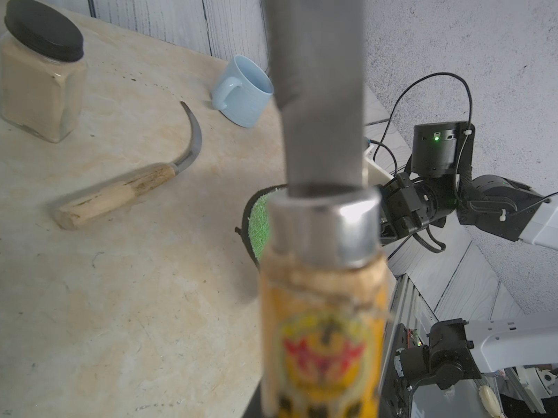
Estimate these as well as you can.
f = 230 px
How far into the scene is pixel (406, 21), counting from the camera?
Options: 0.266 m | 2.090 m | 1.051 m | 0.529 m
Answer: 0.529 m
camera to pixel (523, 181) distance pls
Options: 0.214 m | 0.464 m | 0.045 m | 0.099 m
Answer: 0.464 m
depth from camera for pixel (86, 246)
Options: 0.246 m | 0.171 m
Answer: 0.246 m
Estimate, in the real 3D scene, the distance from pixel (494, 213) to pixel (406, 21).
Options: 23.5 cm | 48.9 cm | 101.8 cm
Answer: 48.9 cm
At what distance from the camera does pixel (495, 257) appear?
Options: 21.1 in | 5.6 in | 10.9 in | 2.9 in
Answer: 21.1 in
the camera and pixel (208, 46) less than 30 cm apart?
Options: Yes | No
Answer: No
